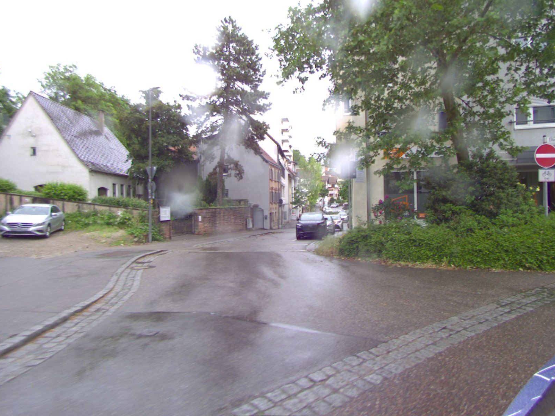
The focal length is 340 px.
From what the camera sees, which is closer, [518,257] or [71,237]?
[518,257]

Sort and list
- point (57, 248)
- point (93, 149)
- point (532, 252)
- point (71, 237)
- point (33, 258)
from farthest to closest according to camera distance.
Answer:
point (93, 149)
point (71, 237)
point (57, 248)
point (33, 258)
point (532, 252)

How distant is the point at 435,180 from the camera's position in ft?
34.2

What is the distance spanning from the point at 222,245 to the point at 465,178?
10.6 metres

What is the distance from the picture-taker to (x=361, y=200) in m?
17.5

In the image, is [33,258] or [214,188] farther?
[214,188]

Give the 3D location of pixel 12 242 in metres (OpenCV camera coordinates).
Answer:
(-10.50, 1.33, 13.40)

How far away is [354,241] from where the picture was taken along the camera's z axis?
1091 cm

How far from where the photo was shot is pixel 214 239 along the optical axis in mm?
21019

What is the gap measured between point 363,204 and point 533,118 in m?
7.53

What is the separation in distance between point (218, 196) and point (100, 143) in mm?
13853

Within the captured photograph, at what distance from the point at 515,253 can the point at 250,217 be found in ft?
93.5

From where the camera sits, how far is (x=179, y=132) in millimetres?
32033

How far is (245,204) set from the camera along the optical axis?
34.4 meters

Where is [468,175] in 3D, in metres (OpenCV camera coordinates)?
(5.48, -0.90, 10.01)

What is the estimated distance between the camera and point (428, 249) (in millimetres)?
9182

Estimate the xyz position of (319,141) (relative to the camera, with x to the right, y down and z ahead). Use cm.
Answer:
(153, -234, 1269)

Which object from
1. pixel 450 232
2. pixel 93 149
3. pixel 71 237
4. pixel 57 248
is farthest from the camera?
pixel 93 149

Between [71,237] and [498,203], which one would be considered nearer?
[498,203]

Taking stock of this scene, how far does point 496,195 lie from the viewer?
30.9 ft

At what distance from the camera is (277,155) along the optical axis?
43309mm

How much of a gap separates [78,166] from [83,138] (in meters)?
4.41

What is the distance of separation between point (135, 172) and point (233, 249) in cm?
1938
